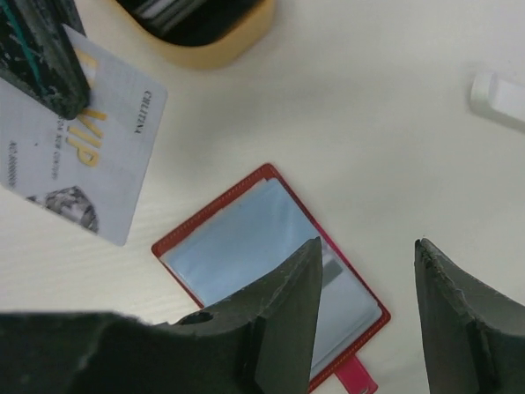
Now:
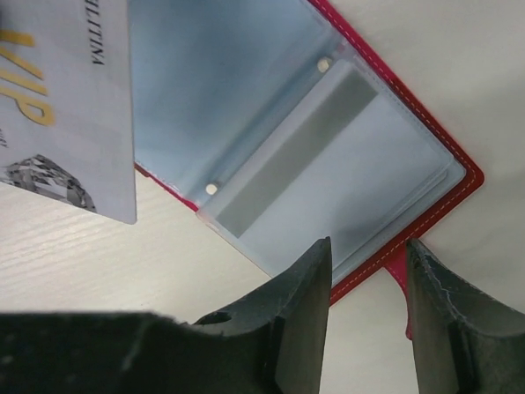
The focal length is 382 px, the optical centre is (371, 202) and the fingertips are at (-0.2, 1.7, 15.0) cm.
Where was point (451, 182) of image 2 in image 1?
[374, 319]
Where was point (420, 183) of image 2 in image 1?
[359, 318]
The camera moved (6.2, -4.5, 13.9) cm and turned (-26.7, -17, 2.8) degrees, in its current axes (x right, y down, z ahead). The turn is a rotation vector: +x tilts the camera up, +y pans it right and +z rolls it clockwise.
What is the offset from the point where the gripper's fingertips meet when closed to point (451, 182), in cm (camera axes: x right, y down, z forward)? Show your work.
In image 1: (374, 319)
Lens distortion: small
Without the rotation = (374, 319) rotated by (26.7, 17, -2.8) degrees = (493, 134)
Parallax in y = 134 - 182 = -48 px
Pixels from centre = 134 - 202 = -68 px
Depth = (focal length × move down - pixels from centre × move ahead) / parallax = (382 × (-4.5) - (-68) × 13.9) / (-48) = (-1719 - (-945.2)) / (-48) = -773.8 / (-48) = 16.1 cm
Right of the camera = (x - centre x) × depth / focal length = (451 - 371) × 16.1 / 382 = 3.4 cm
Down from the camera = (y - centre y) × depth / focal length = (182 - 202) × 16.1 / 382 = -0.8 cm
From the fingertips = (right, down, depth) - fingertips = (3.4, -0.8, 16.1) - (-0.2, 1.7, 15.0) = (3.6, -2.5, 1.1) cm
Between the fingers? no
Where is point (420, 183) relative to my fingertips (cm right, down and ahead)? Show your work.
In image 1: (359, 318)
Lens distortion: small
Without the rotation = (359, 318) rotated by (26.7, 17, -2.8) degrees = (477, 133)
Parallax in x = 477 - 420 = 57 px
Pixels from centre = 477 - 371 = 106 px
Depth = (focal length × move right - pixels from centre × move ahead) / parallax = (382 × 6.2 - 106 × 13.9) / 57 = (2368.4 - 1473.4) / 57 = 895 / 57 = 15.7 cm
Right of the camera = (x - centre x) × depth / focal length = (420 - 371) × 15.7 / 382 = 2.0 cm
Down from the camera = (y - centre y) × depth / focal length = (183 - 202) × 15.7 / 382 = -0.8 cm
From the fingertips = (right, down, depth) - fingertips = (2.0, -0.8, 15.7) - (-0.2, 1.7, 15.0) = (2.2, -2.5, 0.7) cm
Between the fingers? no
